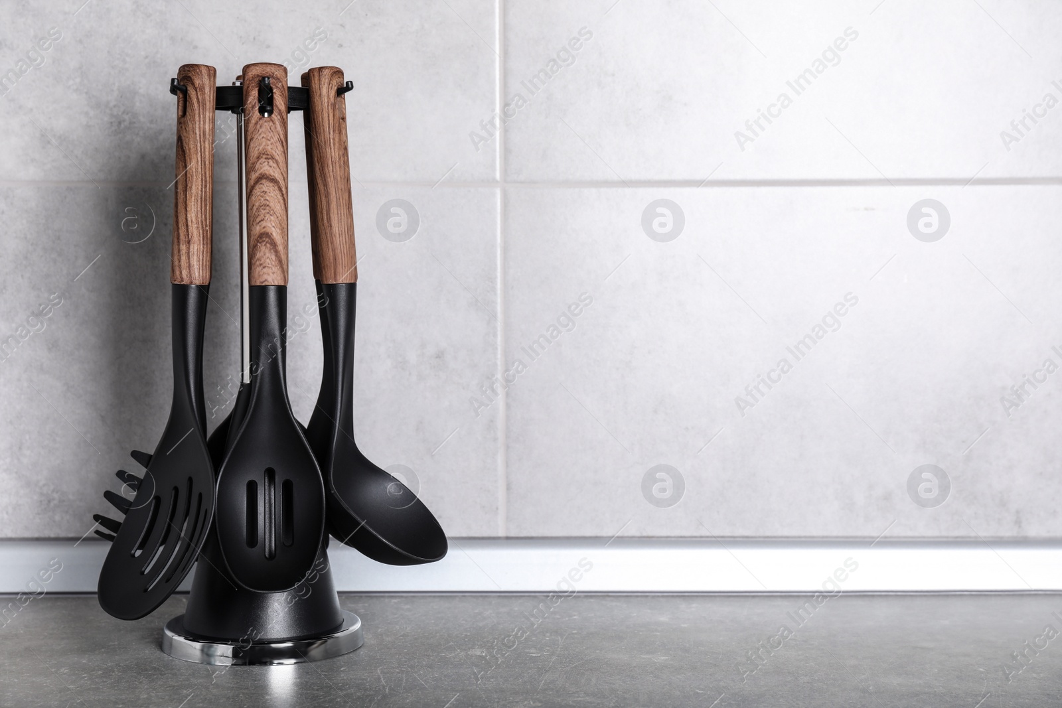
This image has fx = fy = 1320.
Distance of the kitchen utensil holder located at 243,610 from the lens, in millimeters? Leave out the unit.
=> 812
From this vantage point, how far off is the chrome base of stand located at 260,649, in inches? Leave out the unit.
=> 31.8
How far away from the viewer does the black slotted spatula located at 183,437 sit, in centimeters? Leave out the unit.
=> 82.3
